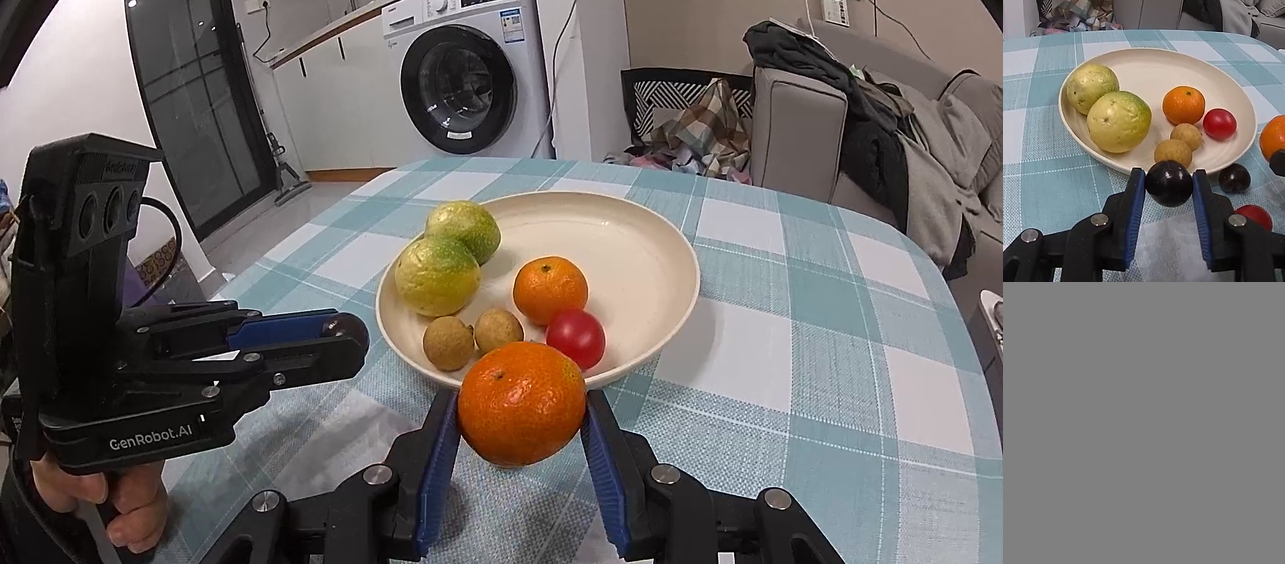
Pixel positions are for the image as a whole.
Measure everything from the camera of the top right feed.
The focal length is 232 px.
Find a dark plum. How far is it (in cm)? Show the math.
Location: (1169, 188)
Edge pixels: (1153, 199), (1185, 168)
Size in pixels = sqrt((1185 - 1153)^2 + (199 - 168)^2) = 45 px
Real size: about 2.3 cm
Depth = focal length * real size / size in pixels = 232 * 2.3 / 45 = 11.9 cm
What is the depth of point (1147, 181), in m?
0.117
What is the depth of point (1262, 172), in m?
0.205
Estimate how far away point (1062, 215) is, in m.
0.141
